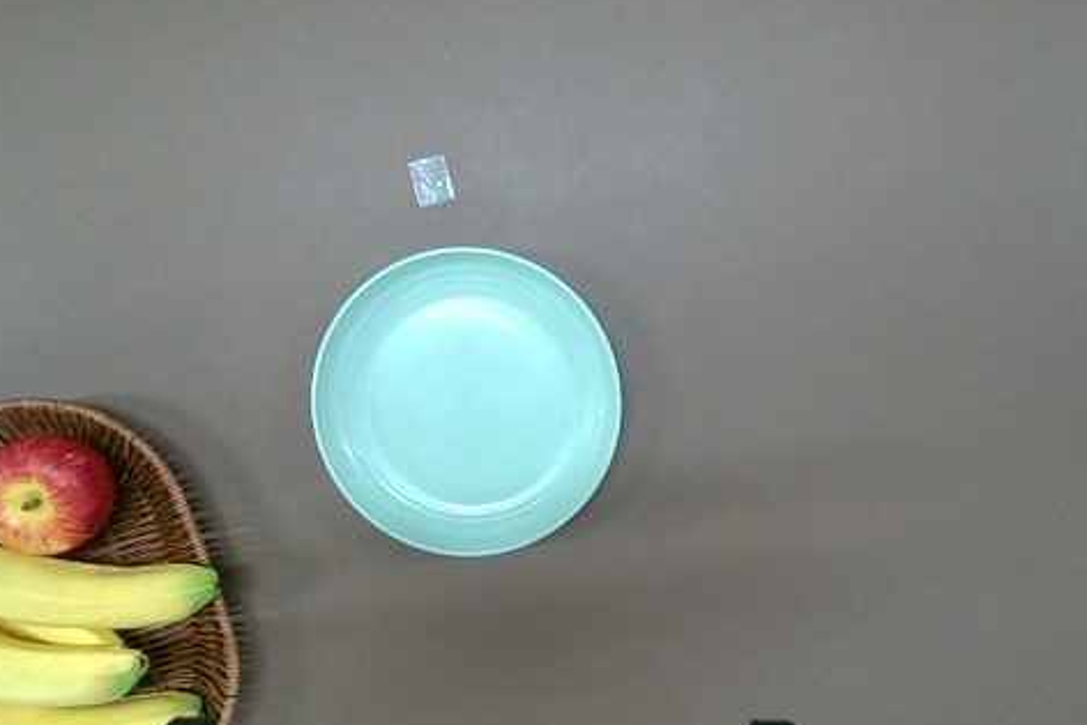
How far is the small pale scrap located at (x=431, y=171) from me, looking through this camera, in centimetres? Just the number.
57.4

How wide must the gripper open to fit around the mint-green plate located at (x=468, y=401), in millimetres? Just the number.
196

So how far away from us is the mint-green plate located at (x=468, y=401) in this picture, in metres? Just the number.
0.585

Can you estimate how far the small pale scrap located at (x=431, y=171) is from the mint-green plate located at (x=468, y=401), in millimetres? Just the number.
150

